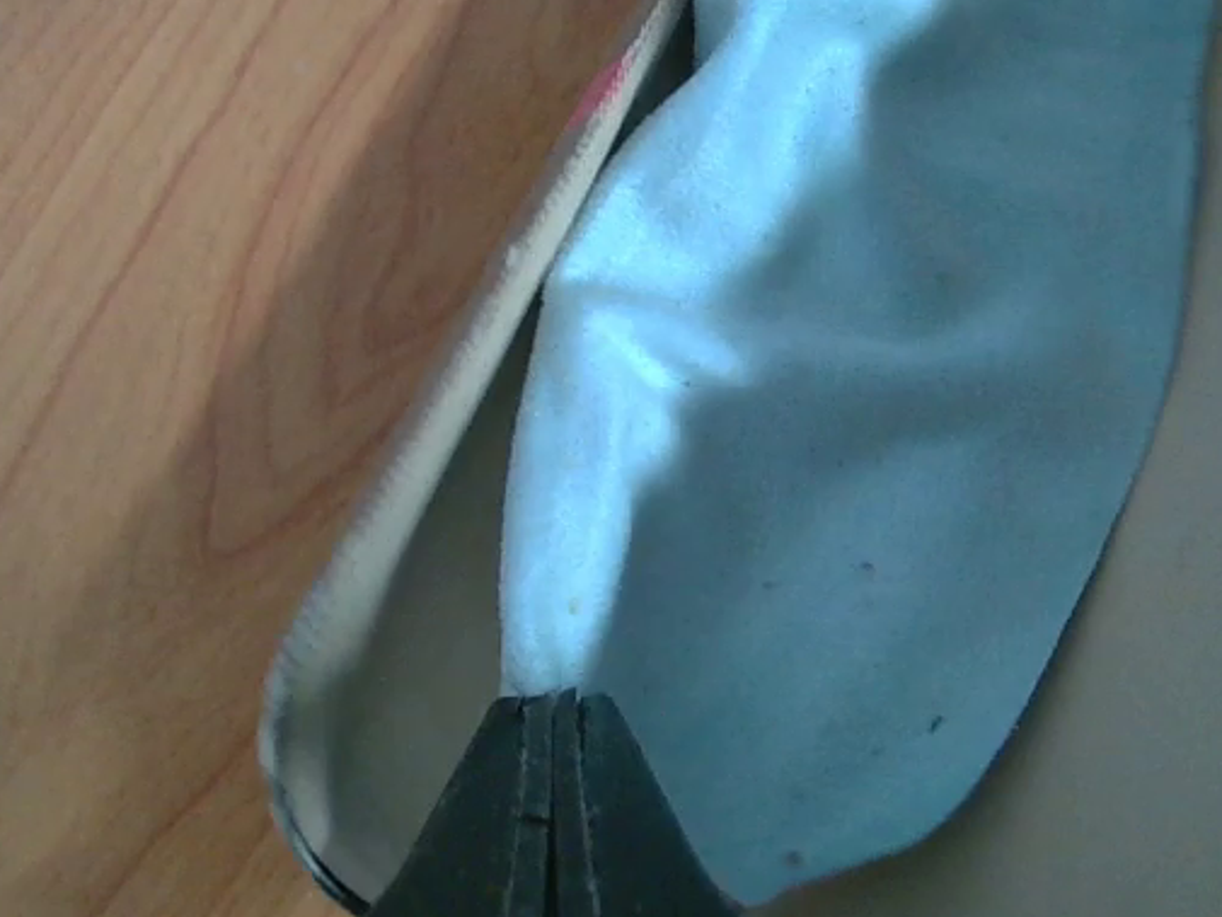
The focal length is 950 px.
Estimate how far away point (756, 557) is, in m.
0.12
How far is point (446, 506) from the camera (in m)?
0.12
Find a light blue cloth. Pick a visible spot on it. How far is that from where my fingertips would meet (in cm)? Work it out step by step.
Where the fingertips would meet: pixel (549, 756), depth ≈ 9.5 cm
Light blue cloth: pixel (860, 327), depth ≈ 12.5 cm
Forward = object depth - fingertip depth = 12.5 - 9.5 = 3.0 cm
Right of the fingertips ≈ 4.1 cm
Down from the fingertips ≈ -4.6 cm
Distance = √(forward² + right² + down²) = √(3.0² + 4.1² + (-4.6)²) = 6.9 cm
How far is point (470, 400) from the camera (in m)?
0.12
